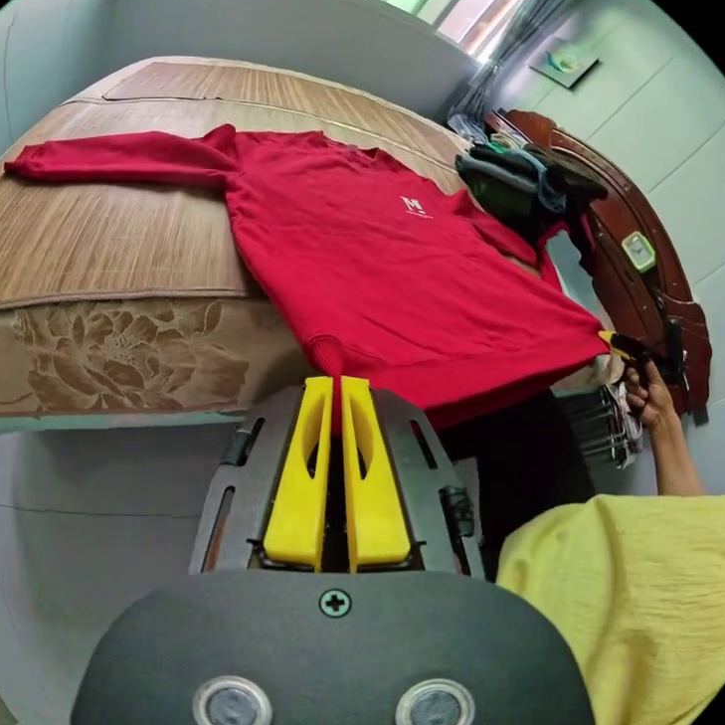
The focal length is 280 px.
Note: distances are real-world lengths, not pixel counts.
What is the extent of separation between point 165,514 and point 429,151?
1.473 metres

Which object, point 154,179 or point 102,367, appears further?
point 154,179

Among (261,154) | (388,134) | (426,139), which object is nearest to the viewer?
(261,154)

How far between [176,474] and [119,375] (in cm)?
45.9

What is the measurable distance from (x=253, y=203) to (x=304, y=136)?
0.810 feet

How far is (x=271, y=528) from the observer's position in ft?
0.197

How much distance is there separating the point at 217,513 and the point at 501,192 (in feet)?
3.744

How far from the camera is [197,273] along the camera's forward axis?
28.9 cm

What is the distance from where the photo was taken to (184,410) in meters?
0.327

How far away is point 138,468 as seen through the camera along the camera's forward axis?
0.538 metres

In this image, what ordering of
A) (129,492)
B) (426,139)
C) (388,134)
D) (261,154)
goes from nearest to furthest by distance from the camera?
1. (261,154)
2. (129,492)
3. (388,134)
4. (426,139)

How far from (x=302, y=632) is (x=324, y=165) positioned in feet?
1.823

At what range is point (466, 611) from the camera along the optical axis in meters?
0.041

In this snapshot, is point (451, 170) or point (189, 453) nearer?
point (189, 453)

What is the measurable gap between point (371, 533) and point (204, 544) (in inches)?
1.70

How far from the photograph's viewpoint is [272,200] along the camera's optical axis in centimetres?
34.6

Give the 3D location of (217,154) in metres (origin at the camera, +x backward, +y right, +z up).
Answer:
(-0.352, -0.227, 0.348)

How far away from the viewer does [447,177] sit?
835 mm

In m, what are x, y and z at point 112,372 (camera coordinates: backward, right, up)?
(-0.247, -0.290, -0.006)

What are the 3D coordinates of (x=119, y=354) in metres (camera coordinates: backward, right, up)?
(-0.241, -0.270, 0.014)

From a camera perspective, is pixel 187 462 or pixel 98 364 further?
pixel 187 462

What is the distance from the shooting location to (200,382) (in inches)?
12.09

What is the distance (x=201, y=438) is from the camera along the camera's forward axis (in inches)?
25.40
